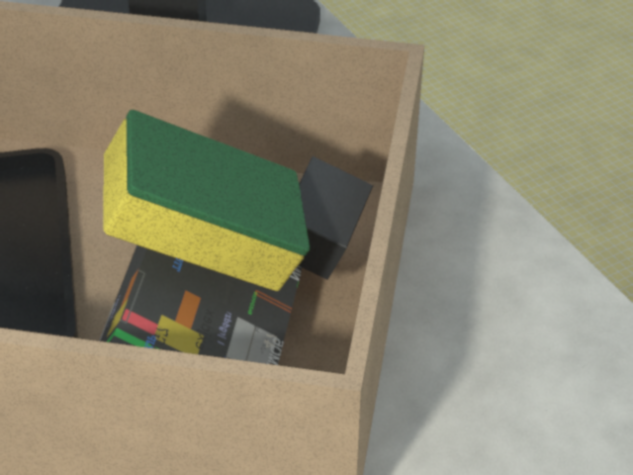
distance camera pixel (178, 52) Somewhere near 0.876 metres.
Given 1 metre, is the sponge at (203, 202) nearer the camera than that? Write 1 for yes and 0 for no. 1
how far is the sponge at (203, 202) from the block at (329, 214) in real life Roughly 0.107 metres in a straight line.
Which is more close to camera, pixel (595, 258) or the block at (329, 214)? That would be the block at (329, 214).
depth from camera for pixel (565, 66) Approximately 2.617 metres.
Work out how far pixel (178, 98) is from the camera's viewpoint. The depth is 0.903 metres.
